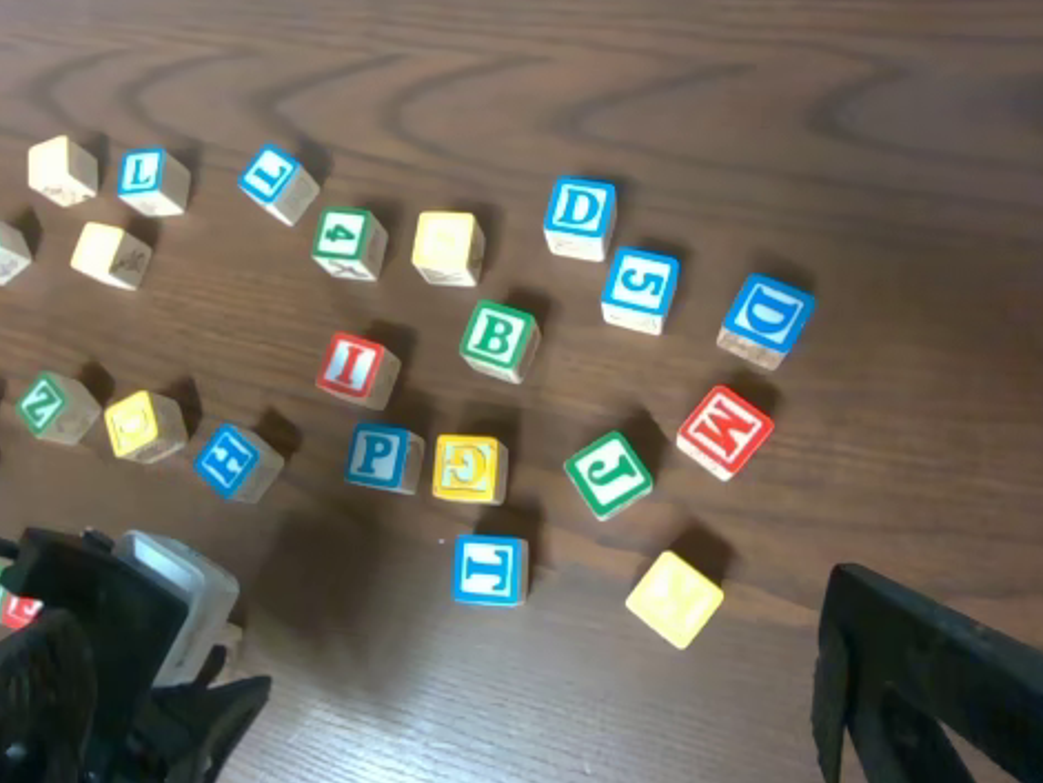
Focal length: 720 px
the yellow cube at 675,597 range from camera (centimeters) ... 30.6
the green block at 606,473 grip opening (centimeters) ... 3.0
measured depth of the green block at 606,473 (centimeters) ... 32.6
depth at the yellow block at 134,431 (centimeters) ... 40.4
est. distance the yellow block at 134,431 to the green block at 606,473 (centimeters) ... 25.9
